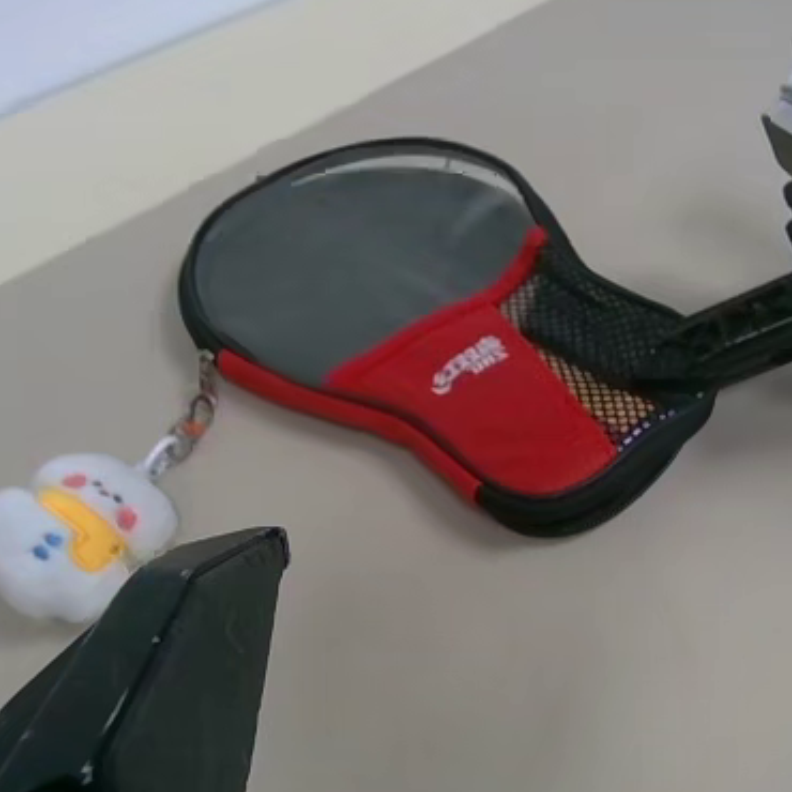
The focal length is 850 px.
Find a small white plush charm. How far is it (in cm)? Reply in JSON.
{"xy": [61, 540], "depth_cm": 26.0}
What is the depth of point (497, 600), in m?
0.285
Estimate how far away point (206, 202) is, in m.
0.443
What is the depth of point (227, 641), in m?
0.081
